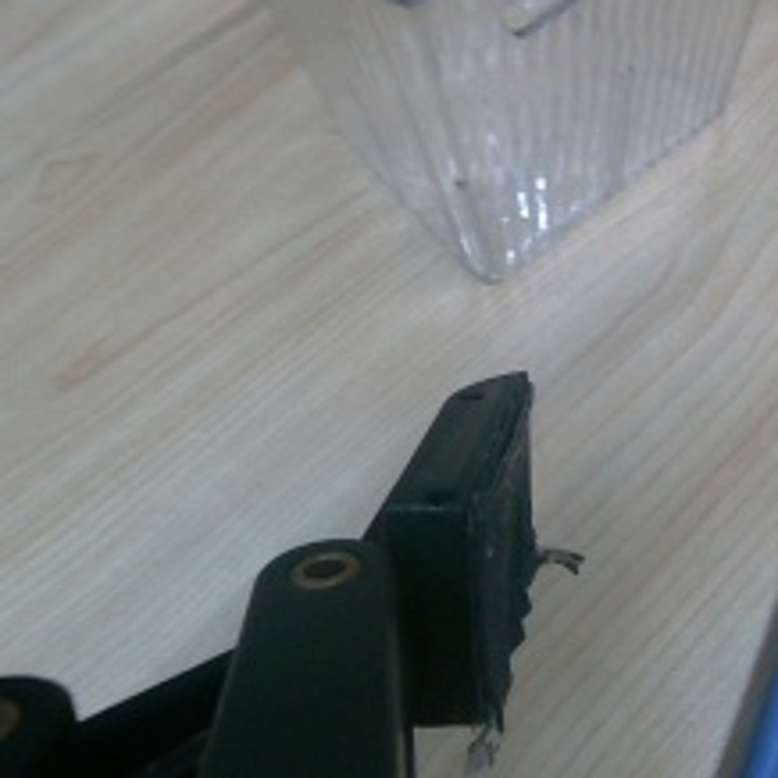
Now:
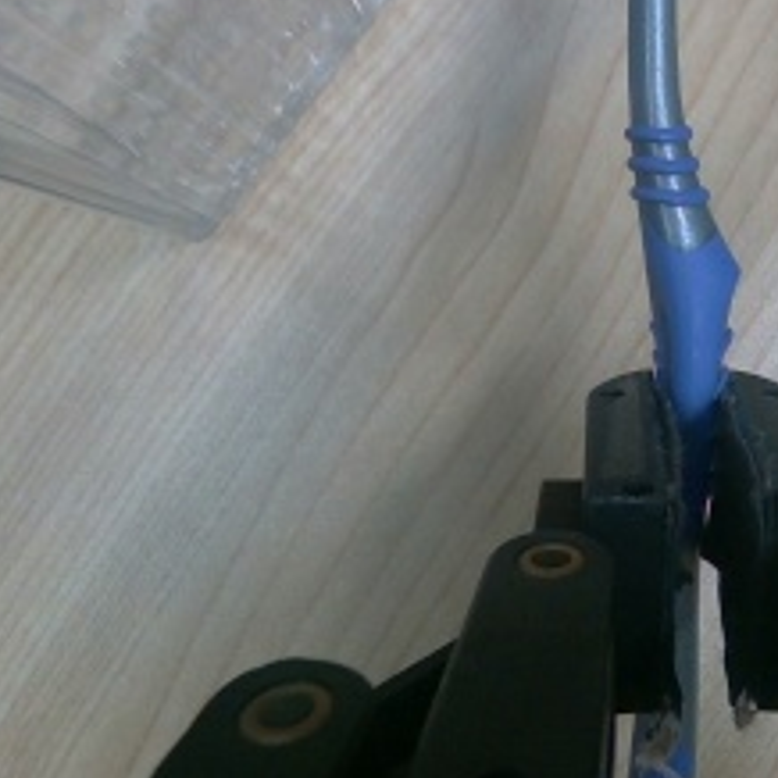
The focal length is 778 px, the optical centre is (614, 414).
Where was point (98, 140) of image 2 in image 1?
[504, 191]
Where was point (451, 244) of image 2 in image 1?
[649, 316]
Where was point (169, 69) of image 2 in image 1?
[547, 167]
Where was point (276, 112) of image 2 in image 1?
[559, 221]
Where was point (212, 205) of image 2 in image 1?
[506, 265]
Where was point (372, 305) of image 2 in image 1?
[591, 341]
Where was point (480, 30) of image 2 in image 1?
[689, 203]
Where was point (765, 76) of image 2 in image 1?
out of view
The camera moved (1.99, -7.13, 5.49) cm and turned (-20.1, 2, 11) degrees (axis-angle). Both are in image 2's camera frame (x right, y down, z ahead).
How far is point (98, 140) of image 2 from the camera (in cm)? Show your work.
Same point in image 1: (504, 191)
Lens distortion: small
Corrected for the turn = (504, 191) rotated by (20.1, -2, -11) degrees = (375, -119)
Disparity in x = 375 - 98 = 277 px
Pixels from centre = 375 - 614 = -239 px
Depth = (focal length * move right - pixels from centre * move ahead) / disparity = (778 * 1.99 - (-239) * 5.49) / 277 = (1548.22 - (-1312.11)) / 277 = 2860.33 / 277 = 10.3 cm
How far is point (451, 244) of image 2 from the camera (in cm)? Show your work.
Same point in image 1: (649, 316)
Lens distortion: small
Corrected for the turn = (649, 316) rotated by (20.1, -2, -11) degrees = (574, 12)
Disparity in y = 12 - 244 = -232 px
Pixels from centre = 12 - 414 = -402 px
Depth = (focal length * move down - pixels from centre * move ahead) / disparity = (778 * (-7.13) - (-402) * 5.49) / (-232) = (-5547.14 - (-2206.98)) / (-232) = -3340.16 / (-232) = 14.4 cm
